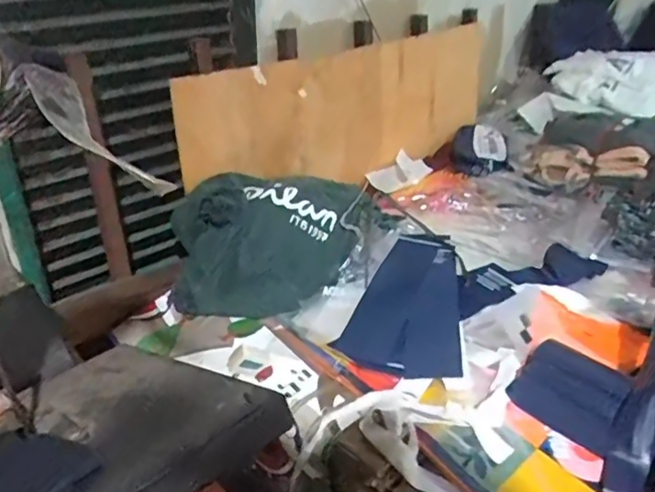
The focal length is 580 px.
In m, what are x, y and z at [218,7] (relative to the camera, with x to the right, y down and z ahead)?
(-0.253, -0.554, 1.340)

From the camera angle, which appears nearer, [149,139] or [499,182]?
[149,139]

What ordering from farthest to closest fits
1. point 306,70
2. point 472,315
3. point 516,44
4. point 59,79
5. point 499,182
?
point 516,44 > point 499,182 > point 306,70 > point 472,315 > point 59,79

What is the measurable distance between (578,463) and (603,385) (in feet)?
0.412

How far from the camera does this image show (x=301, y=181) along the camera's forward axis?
1246mm

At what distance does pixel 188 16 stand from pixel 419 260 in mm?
800

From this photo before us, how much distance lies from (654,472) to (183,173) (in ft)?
3.342

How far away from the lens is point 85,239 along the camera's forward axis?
122.1cm

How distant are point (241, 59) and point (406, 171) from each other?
22.14 inches

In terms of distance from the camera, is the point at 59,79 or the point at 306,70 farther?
the point at 306,70

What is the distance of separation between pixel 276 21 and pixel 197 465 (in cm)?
112.9

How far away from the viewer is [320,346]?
41.62 inches

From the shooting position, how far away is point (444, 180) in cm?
158.2

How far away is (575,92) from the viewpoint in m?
1.786

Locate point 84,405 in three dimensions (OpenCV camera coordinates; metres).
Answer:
(-0.268, 0.175, 0.635)

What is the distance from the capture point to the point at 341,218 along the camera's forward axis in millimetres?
1277

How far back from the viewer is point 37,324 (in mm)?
760

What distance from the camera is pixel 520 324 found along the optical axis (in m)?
1.036

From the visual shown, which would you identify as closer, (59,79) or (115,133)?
(59,79)

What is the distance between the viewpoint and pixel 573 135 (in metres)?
1.515

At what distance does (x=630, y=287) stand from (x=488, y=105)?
1.347 m

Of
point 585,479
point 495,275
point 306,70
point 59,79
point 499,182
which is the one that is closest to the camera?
point 59,79

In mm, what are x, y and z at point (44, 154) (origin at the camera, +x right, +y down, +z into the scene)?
(-554, -179, 1126)
